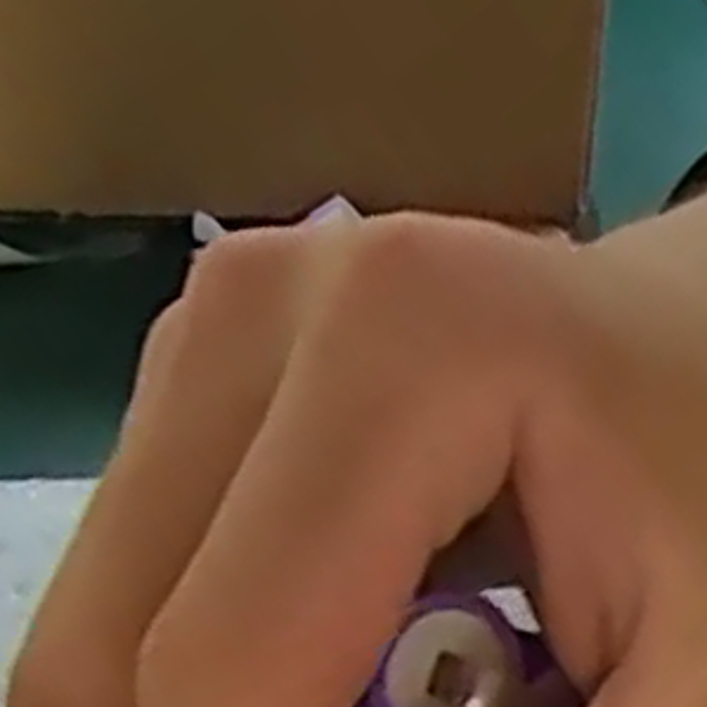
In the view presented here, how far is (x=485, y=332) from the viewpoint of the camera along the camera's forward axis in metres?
0.143

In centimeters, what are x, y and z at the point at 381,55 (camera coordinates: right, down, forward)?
(0.7, -7.0, 37.9)

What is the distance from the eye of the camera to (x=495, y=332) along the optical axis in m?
0.143

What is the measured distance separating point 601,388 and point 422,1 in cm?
23.6

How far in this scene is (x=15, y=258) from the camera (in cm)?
36.5

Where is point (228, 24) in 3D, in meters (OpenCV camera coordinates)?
(-0.028, -0.075, 0.370)

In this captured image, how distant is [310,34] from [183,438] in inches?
9.26

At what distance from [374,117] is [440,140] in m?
0.020

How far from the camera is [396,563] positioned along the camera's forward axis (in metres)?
0.136

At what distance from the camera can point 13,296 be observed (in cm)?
35.7

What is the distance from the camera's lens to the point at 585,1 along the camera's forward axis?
1.207ft

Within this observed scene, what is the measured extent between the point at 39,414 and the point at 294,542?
188 mm

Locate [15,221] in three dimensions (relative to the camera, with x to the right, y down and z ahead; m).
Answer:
(-0.079, -0.031, 0.381)

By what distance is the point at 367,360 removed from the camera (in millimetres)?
142

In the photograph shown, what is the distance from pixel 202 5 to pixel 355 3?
3.5 centimetres

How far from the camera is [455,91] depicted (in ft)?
1.274

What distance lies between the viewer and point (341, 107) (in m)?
0.389

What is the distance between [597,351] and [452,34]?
0.784ft
